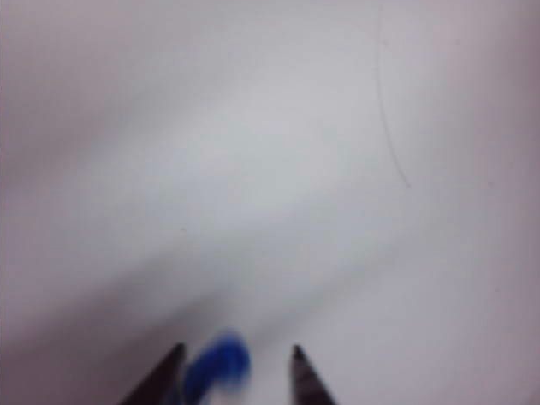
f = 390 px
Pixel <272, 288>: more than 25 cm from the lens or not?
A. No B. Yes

A

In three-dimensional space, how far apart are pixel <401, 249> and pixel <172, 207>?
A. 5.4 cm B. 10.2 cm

B

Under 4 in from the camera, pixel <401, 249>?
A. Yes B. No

B

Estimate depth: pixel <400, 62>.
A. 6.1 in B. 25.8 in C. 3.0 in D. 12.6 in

A

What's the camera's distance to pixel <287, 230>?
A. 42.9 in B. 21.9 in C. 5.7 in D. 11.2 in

C

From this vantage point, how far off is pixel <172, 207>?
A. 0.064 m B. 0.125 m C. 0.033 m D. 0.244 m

B

